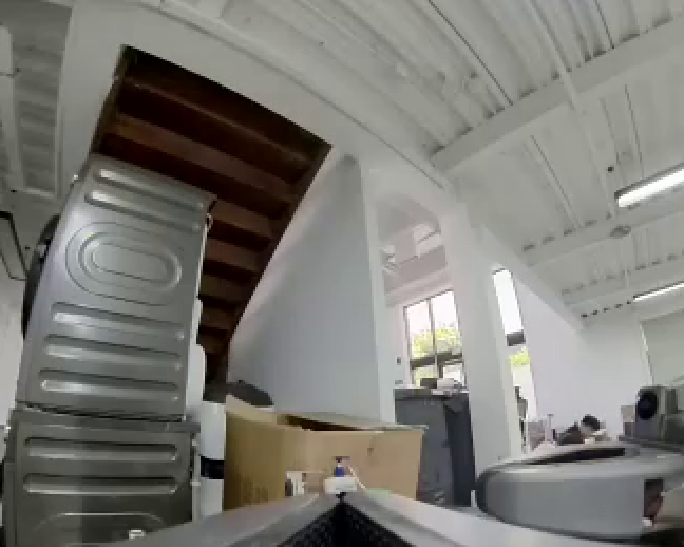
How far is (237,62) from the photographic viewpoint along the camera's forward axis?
1.39m

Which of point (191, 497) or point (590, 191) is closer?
point (191, 497)

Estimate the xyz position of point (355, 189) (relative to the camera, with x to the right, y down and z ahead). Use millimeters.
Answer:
(84, -519, 1949)

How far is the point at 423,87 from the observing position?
184.9cm

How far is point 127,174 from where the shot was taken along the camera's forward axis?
995 mm

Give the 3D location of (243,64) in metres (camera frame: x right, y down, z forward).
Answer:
(-0.462, -1.026, 1.408)

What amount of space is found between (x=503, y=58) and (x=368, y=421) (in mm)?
2125

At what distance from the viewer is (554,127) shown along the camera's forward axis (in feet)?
6.71

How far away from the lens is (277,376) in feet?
6.44

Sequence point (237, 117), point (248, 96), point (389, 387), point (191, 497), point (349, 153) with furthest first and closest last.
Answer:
point (349, 153) → point (237, 117) → point (248, 96) → point (389, 387) → point (191, 497)

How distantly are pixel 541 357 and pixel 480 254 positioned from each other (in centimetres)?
420.0

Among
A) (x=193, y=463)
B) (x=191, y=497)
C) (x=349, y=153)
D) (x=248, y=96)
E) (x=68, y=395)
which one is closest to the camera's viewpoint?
(x=68, y=395)

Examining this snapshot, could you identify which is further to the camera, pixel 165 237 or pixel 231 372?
pixel 231 372

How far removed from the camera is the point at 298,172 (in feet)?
6.98

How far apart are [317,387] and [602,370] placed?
5.74 meters

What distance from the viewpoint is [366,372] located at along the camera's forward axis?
1.43 metres

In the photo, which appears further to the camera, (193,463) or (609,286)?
(609,286)

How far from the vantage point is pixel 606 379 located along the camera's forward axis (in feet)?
14.70

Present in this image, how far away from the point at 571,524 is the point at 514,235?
143.98 inches

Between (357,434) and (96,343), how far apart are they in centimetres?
80.9

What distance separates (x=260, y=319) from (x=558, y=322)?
5387mm

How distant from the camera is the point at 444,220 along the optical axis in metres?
2.44

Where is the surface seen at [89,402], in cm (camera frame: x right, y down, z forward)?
(-68.0, 32.1, 66.7)
